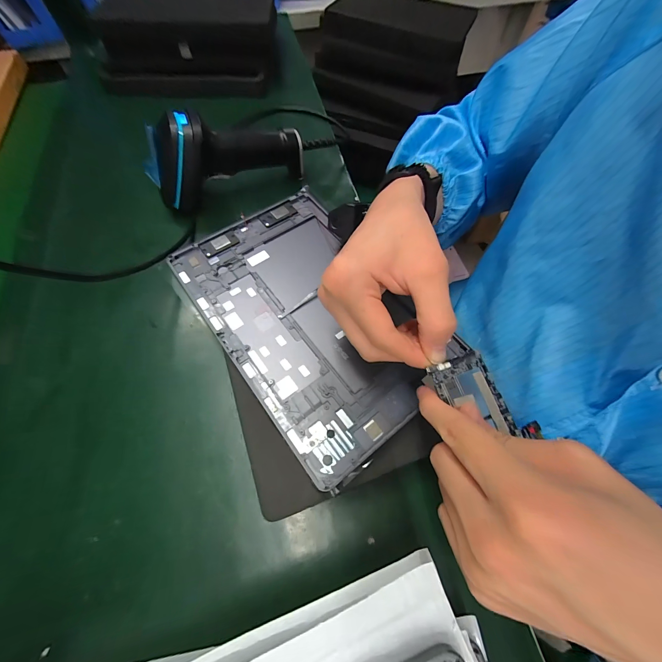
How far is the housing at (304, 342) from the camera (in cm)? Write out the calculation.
Edges: (233, 223), (379, 448)
Real size ~ 24.7 cm
Size in the image = sqrt((379 - 233)**2 + (448 - 223)**2) = 268 px
Focal length ~ 290 px
Distance = focal length * real size / size in the image = 290 * 24.7 / 268 = 26.7 cm
